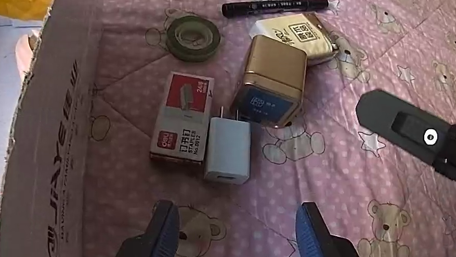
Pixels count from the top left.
**If the cardboard box at column 55, row 107 gets towed away from the middle of the image, which side goes first, right or left?
A. right
B. left**
B.

**Would a gripper starting at the left edge of the image have more or less risk of hitting the cardboard box at column 55, row 107 than one at the right edge?
A. more
B. less**
A.

